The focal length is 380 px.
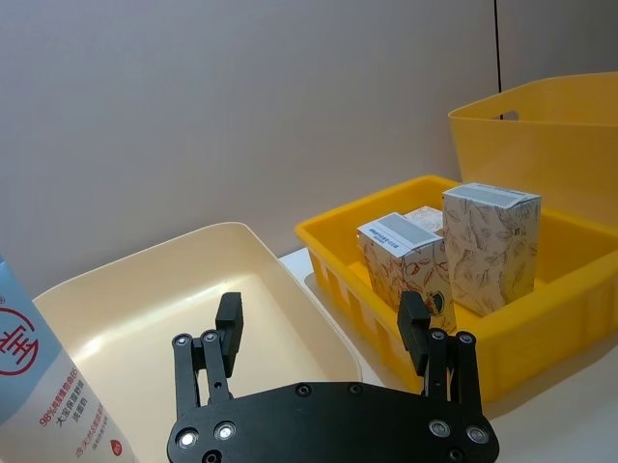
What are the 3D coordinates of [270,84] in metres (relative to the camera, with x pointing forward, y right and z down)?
(0.441, -0.043, -0.174)

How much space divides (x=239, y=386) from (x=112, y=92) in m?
0.316

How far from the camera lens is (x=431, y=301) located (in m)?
0.263

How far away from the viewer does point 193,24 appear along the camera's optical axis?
39.3cm

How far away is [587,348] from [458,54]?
418 mm

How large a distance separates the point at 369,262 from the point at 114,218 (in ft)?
0.976

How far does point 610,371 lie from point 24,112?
53.1 centimetres

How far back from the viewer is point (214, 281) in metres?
0.467

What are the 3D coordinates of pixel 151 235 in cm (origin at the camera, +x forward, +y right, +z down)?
(44.7, -18.5, 0.3)

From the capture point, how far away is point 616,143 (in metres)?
0.316

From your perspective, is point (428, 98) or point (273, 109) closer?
point (273, 109)

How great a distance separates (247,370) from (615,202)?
36.4cm

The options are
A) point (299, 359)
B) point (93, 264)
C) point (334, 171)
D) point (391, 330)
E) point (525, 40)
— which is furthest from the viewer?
point (525, 40)

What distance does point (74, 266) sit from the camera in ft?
1.400

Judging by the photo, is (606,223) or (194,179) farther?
(194,179)

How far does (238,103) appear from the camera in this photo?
0.435 metres

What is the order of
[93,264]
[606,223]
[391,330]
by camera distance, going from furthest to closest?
[93,264], [606,223], [391,330]

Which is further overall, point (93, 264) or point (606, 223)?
point (93, 264)

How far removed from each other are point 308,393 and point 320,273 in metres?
0.268

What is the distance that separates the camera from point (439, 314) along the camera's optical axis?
0.887 ft

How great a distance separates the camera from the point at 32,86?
0.361 m

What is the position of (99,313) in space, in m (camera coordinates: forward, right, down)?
(0.429, -0.237, 0.091)

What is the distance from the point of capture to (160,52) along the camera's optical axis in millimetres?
390
